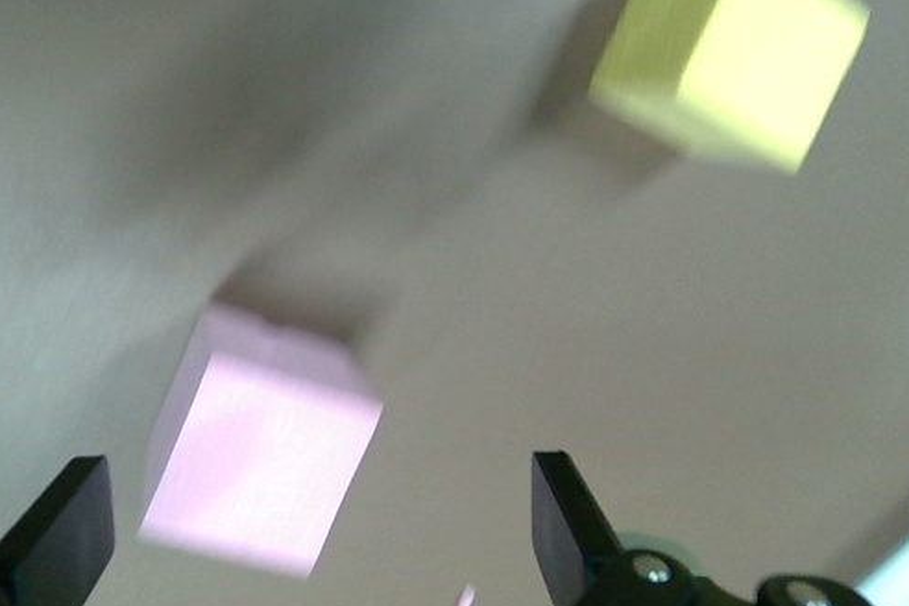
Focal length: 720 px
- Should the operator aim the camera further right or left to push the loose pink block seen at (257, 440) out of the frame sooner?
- Right
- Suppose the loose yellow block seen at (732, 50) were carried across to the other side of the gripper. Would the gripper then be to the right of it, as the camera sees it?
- Yes
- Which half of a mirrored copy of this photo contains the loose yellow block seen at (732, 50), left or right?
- Left
